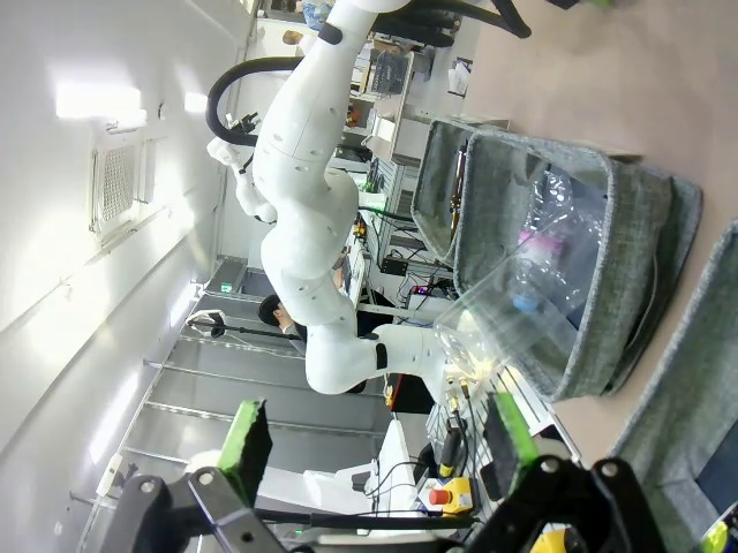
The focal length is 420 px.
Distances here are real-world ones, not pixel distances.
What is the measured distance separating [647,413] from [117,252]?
130.37 inches

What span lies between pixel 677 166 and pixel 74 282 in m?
2.909

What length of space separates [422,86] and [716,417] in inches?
182.81

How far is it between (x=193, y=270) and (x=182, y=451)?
2.498m

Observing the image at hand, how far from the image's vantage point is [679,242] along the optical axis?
282 millimetres

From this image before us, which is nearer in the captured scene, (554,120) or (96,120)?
(554,120)

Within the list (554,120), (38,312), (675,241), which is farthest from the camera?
(38,312)

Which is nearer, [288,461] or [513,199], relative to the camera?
[513,199]

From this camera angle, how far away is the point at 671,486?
23.5 cm

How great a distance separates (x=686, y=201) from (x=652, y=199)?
56mm

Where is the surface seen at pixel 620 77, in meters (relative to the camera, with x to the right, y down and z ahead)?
(0.286, -0.236, 0.366)

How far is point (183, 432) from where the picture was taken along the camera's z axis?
3.160 metres

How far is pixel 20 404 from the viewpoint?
1671 millimetres

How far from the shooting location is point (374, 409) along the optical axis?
4.138 m

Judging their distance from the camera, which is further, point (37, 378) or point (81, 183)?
point (81, 183)

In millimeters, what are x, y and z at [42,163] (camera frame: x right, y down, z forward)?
(-1752, -660, 1664)

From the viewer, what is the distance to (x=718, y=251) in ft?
0.575

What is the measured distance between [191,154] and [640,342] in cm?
447.2

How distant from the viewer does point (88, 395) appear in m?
2.546

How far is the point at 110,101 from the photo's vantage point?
2.165 m

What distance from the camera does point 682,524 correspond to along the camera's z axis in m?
0.209

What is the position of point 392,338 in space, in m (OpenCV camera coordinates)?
(0.054, 0.116, 0.915)

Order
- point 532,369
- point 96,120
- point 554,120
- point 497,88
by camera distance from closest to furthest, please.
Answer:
1. point 532,369
2. point 554,120
3. point 497,88
4. point 96,120
